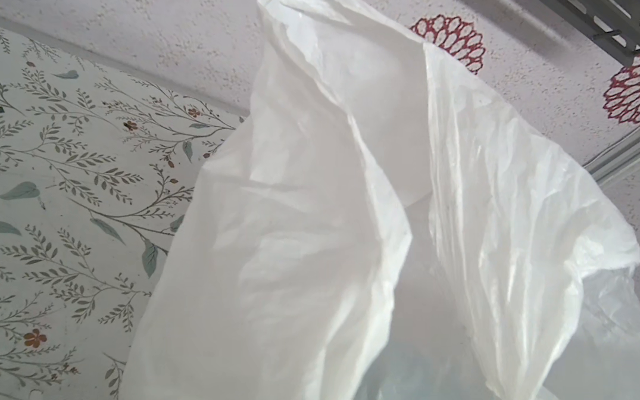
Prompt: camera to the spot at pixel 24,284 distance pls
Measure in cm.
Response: 32.2

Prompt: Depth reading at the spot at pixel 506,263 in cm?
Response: 16.0

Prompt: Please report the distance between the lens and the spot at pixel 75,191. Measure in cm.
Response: 38.9

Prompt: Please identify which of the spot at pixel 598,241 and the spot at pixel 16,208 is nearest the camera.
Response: spot at pixel 598,241

